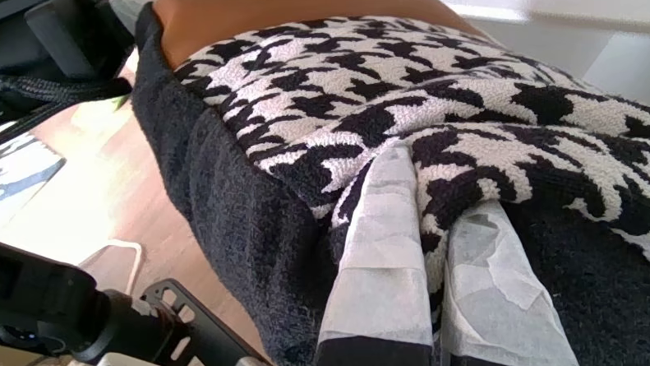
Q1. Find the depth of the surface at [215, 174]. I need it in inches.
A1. About 7.7 inches from the camera.

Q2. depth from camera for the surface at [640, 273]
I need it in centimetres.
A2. 14.2 centimetres or so.

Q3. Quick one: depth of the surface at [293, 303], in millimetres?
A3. The depth is 153 millimetres.

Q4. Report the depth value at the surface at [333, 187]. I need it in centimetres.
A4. That's 15.3 centimetres.

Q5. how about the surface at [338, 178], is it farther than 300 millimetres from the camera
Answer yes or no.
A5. no

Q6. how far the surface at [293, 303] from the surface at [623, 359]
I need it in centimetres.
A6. Roughly 10.2 centimetres in a straight line.

